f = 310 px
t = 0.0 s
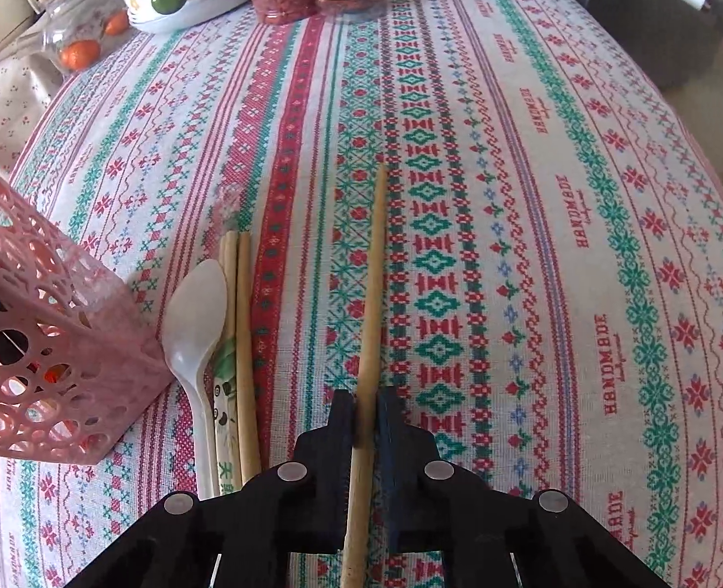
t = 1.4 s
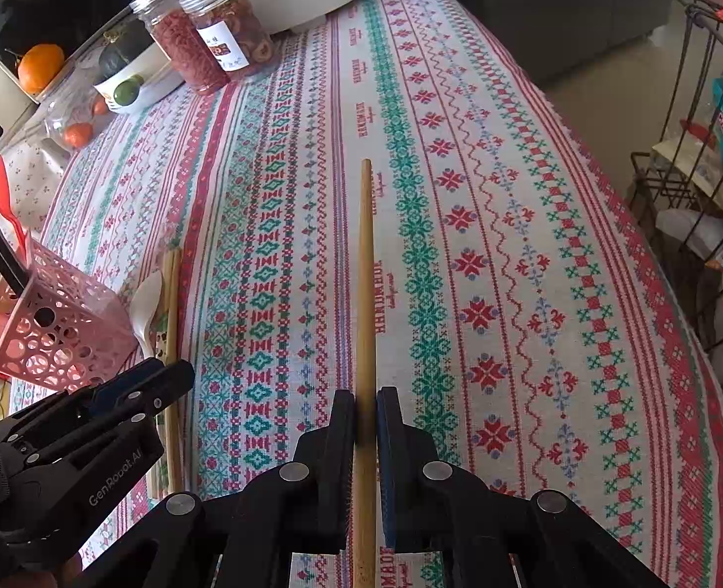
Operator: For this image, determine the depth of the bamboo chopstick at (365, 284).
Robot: roughly 14.8 cm
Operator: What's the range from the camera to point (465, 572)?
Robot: roughly 4.6 cm
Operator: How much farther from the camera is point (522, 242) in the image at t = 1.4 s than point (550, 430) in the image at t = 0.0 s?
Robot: 6.2 cm
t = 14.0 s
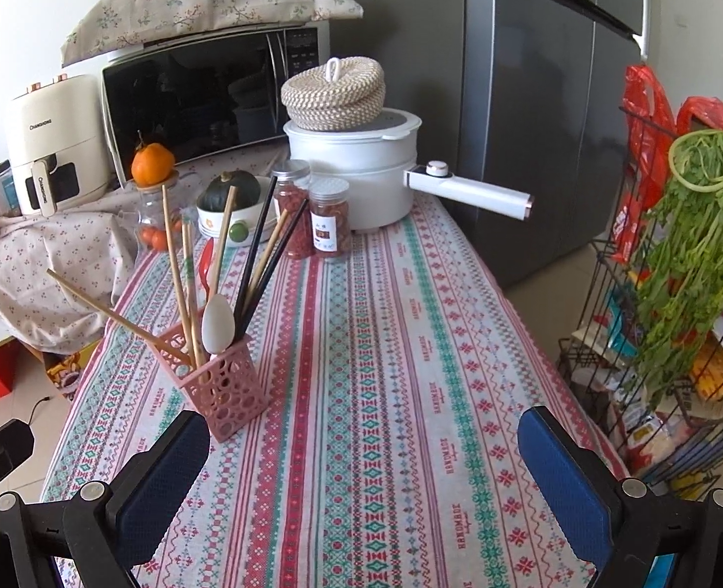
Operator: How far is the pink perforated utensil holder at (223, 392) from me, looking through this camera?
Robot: roughly 30.3 cm
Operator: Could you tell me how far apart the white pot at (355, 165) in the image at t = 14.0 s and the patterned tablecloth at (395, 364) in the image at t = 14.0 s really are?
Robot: roughly 31.4 cm
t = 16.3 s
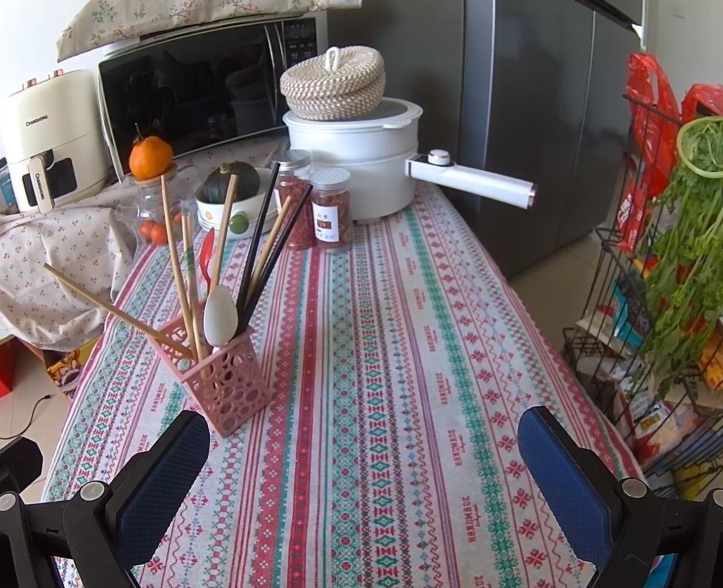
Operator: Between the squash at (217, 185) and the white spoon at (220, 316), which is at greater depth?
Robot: the squash
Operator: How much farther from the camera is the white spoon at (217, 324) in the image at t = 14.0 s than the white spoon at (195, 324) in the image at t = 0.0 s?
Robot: 13.7 cm
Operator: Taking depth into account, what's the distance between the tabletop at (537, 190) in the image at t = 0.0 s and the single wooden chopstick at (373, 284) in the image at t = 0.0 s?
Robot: roughly 9.1 cm
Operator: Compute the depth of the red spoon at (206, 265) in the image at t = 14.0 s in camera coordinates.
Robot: roughly 32.6 cm
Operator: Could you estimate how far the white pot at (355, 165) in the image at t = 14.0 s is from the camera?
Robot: roughly 54.3 cm
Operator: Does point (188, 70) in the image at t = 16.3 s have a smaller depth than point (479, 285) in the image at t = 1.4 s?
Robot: no
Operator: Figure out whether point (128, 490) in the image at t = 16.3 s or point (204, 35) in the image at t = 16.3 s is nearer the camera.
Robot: point (128, 490) in the image at t = 16.3 s
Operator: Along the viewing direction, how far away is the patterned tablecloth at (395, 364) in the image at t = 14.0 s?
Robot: roughly 40.6 cm
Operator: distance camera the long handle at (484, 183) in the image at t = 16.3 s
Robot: roughly 52.4 cm
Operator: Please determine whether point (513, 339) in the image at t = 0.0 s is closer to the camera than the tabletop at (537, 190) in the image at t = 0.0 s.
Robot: yes
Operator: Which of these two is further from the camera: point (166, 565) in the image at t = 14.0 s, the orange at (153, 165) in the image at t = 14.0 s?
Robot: the orange at (153, 165) in the image at t = 14.0 s
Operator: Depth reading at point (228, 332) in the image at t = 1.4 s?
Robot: roughly 20.9 cm
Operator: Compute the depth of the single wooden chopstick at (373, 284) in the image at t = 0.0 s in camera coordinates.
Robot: roughly 14.2 cm
